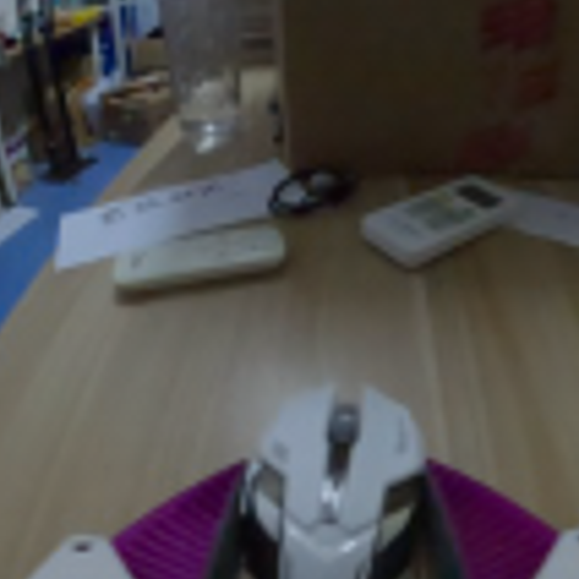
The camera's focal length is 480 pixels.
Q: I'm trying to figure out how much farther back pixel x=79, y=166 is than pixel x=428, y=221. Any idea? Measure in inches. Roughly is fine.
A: Approx. 79 inches
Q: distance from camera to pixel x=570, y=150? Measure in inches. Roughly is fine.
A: Approx. 16 inches
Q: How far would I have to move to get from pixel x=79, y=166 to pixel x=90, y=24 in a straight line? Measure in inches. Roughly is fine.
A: Approx. 40 inches
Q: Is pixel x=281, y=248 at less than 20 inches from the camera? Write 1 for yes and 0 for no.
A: 1
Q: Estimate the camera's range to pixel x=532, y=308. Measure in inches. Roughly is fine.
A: Approx. 11 inches
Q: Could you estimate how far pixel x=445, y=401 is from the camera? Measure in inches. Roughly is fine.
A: Approx. 9 inches
